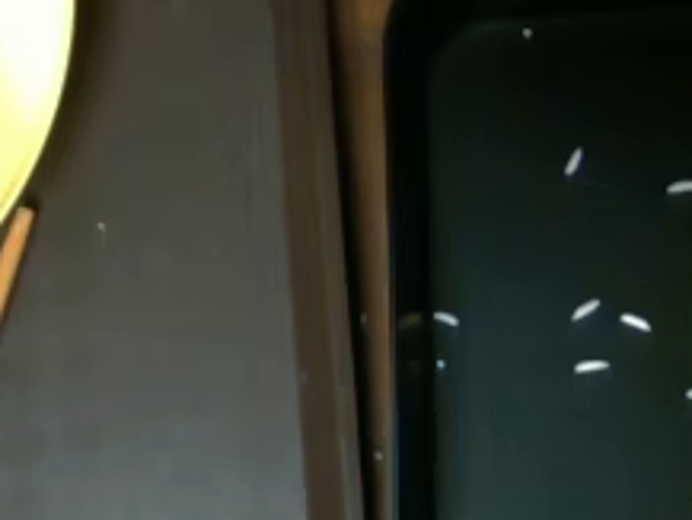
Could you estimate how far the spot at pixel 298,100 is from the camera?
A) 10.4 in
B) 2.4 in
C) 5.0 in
A)
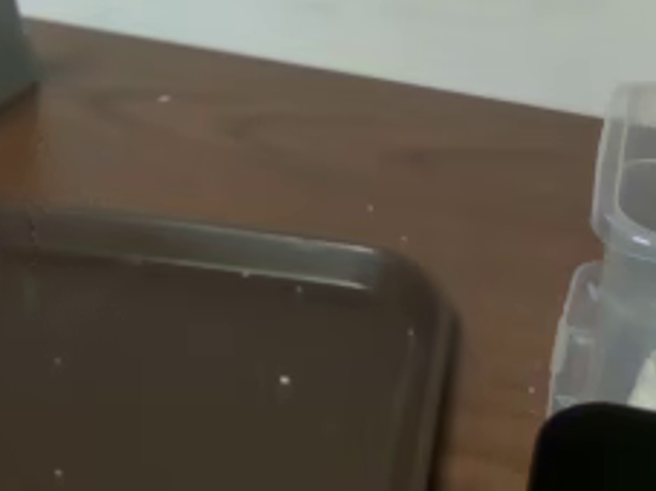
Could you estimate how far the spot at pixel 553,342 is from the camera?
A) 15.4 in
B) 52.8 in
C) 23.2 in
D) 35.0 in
A)
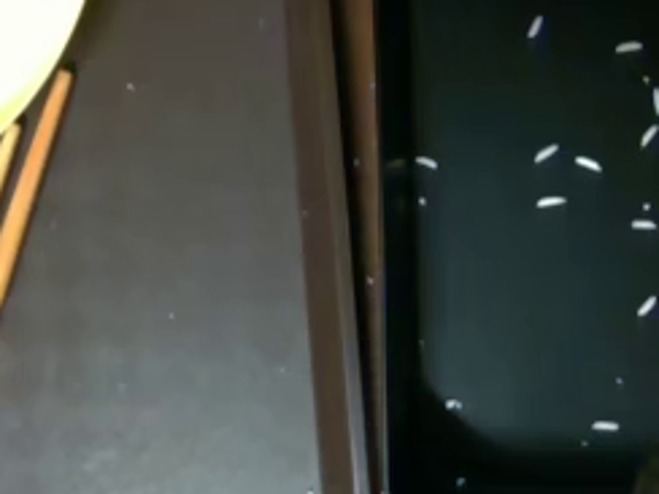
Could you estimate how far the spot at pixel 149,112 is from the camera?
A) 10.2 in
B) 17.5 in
A)
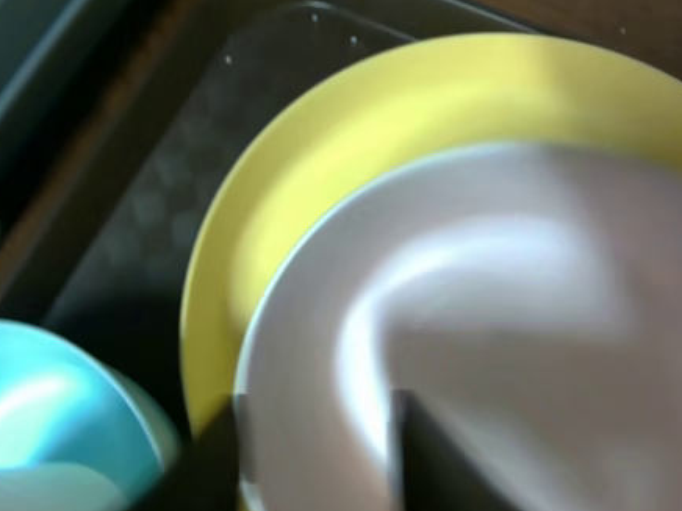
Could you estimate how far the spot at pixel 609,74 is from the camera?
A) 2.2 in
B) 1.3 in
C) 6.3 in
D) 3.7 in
C)
